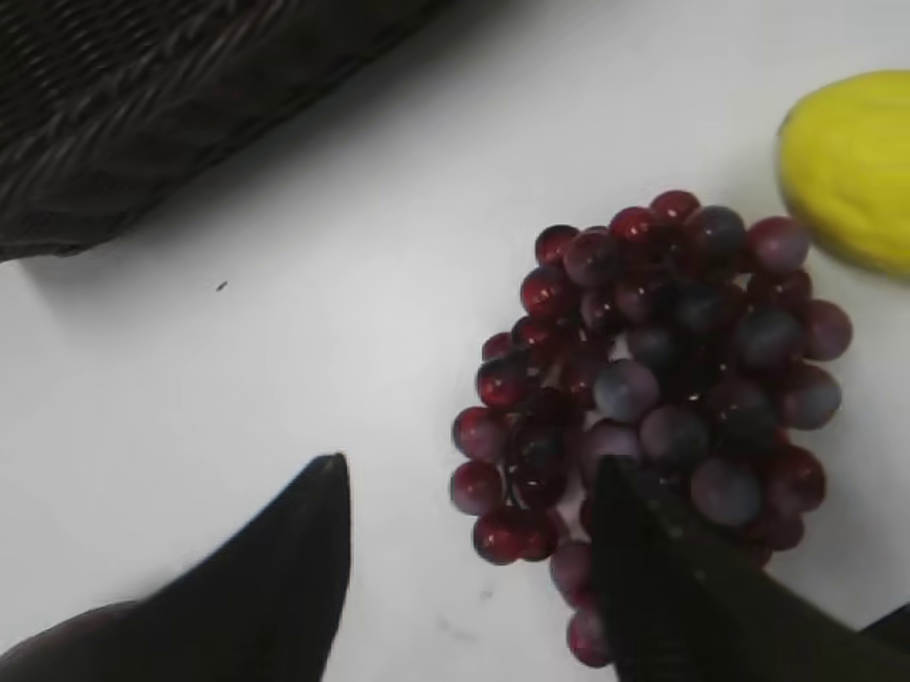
The remaining forward travel before the fingers are even with the grape seen at <668, 385> is 10.4 cm.
To reach the grape seen at <668, 385>, the hand has to go right.
